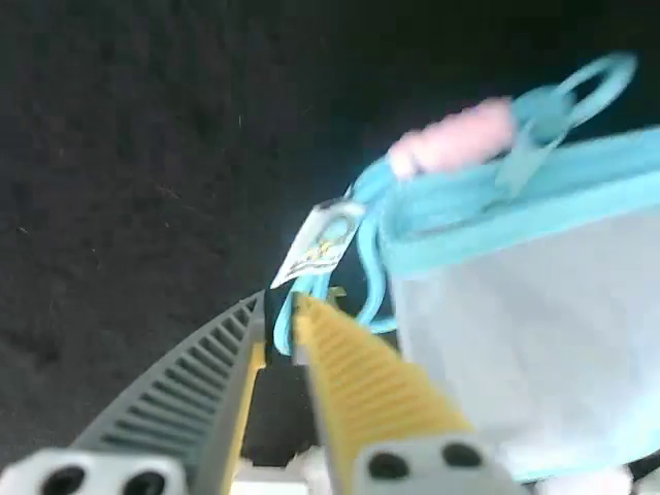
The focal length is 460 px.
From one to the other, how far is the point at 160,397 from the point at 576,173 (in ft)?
0.598

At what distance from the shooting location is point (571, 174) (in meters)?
0.197

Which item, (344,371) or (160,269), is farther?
(160,269)

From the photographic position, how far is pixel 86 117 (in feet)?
0.509

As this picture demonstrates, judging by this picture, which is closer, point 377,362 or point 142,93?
point 377,362

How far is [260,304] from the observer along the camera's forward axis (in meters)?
0.128

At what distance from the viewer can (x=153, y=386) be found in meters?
0.095

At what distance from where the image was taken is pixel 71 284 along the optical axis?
0.626 feet

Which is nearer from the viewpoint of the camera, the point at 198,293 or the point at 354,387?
the point at 354,387

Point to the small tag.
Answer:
[319, 239]

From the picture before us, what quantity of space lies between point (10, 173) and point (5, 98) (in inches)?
1.08

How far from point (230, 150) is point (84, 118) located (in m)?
0.049

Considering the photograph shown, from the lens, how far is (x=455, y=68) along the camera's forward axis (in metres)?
0.147

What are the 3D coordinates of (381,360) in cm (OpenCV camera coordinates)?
(1.2, 2.6, 10.7)

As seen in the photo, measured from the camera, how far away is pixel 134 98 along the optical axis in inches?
5.96

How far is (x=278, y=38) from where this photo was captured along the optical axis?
0.466 feet

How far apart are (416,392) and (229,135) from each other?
10.5 cm

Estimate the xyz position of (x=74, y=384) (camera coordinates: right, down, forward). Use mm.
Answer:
(-122, 66, 224)
